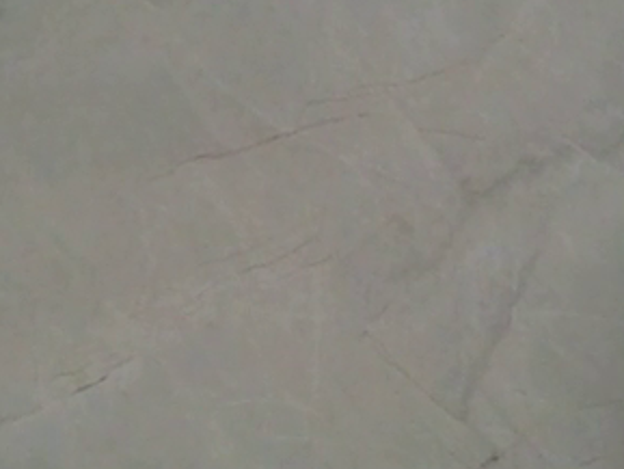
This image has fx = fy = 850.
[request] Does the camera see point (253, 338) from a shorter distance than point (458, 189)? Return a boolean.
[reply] true
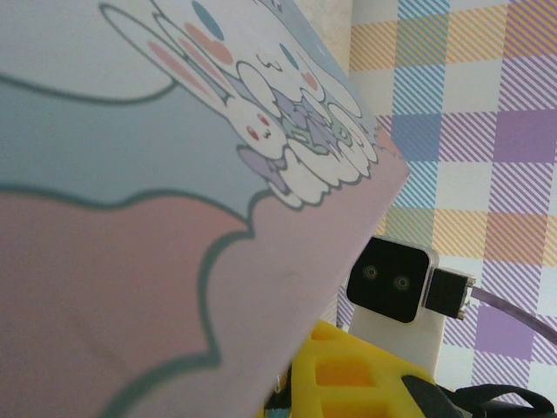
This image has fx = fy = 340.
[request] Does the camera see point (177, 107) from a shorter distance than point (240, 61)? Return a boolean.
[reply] true
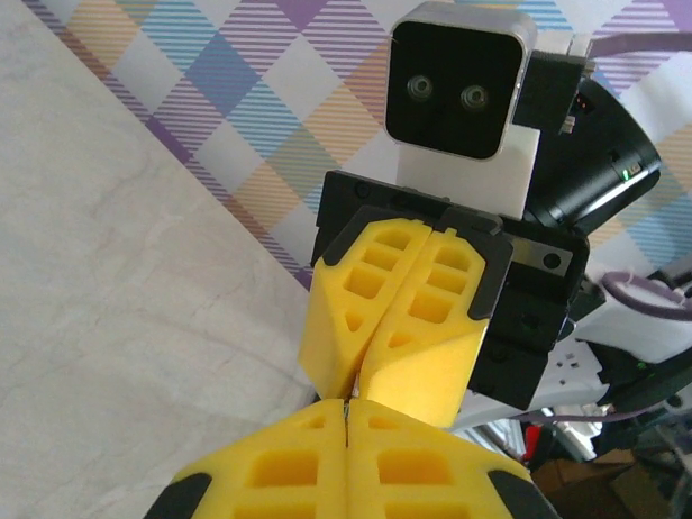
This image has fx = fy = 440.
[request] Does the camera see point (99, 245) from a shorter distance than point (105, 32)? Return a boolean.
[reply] true
